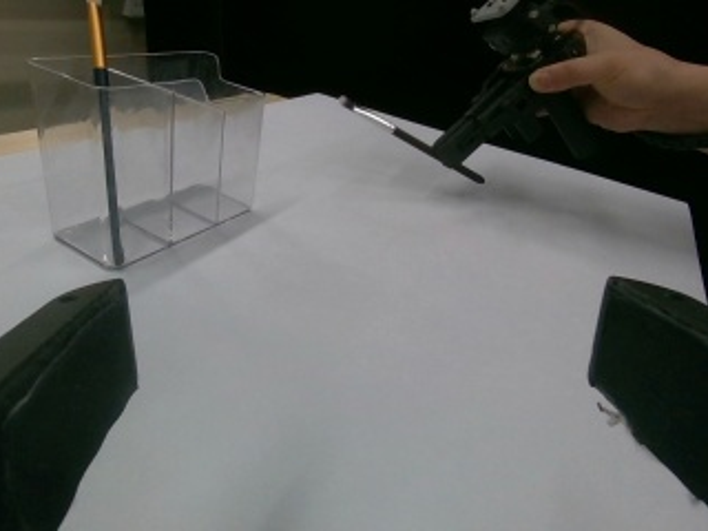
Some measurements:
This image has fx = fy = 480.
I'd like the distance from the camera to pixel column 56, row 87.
About 8.6 inches from the camera.
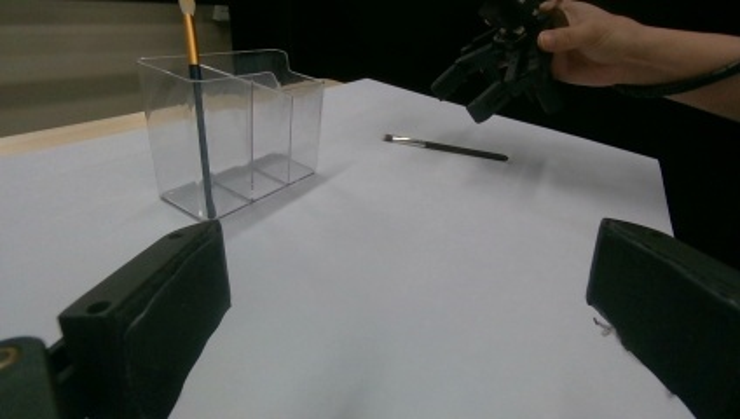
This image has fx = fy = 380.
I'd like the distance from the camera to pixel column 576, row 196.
About 15.7 inches from the camera.
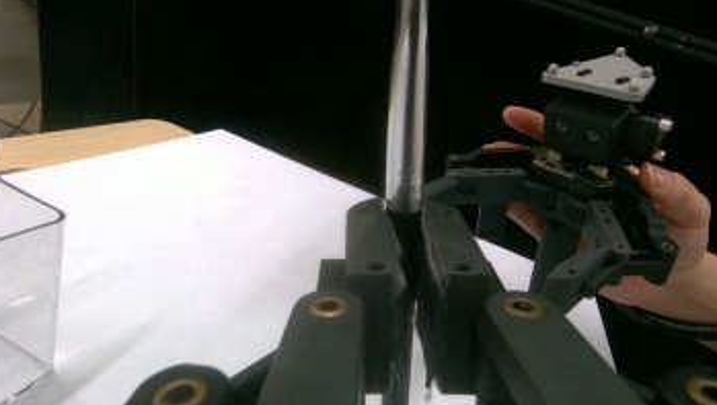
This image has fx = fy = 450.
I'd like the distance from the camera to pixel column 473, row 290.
About 3.0 inches from the camera.
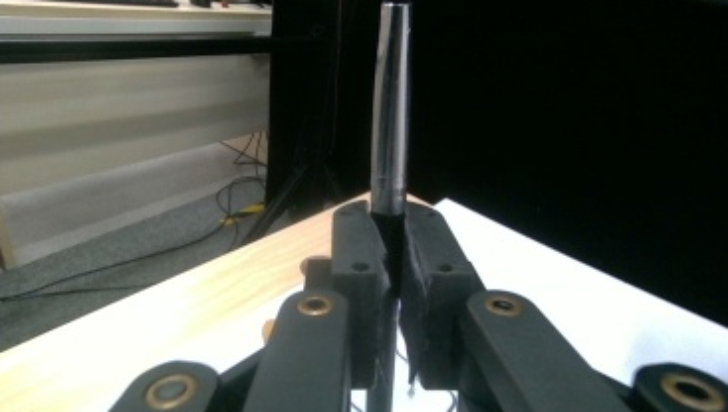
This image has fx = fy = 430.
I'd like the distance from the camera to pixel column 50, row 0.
About 42.6 inches from the camera.
